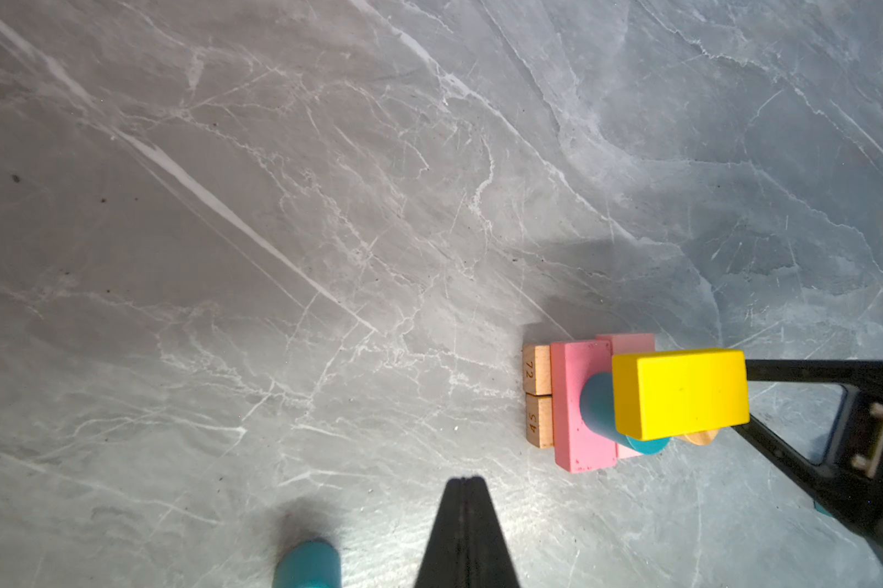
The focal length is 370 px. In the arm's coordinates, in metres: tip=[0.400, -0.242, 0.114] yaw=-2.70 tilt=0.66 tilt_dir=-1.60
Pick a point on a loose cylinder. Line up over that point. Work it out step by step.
Loose cylinder: pixel (306, 580)
Going straight down, the gripper lands at: (397, 417)
Gap right in the picture ~ -0.039 m
Gap up in the picture ~ -0.051 m
Picture right, in the arm's axes = (cos(yaw), sin(yaw)) = (cos(-2.70), sin(-2.70)) = (-0.904, -0.427)
Picture up, in the arm's axes = (-sin(yaw), cos(yaw)) = (0.427, -0.904)
Move = gap right * picture right + gap up * picture up = -0.039 * (-0.904, -0.427) + (-0.051) * (0.427, -0.904) = (0.013, 0.063) m
Goal = tip + move = (0.400, -0.242) + (0.013, 0.063) = (0.413, -0.179) m
Distance to move = sqrt(0.013**2 + 0.063**2) = 0.064 m
Lined up already (within 0.02 m)? 0.064 >= 0.02, so no
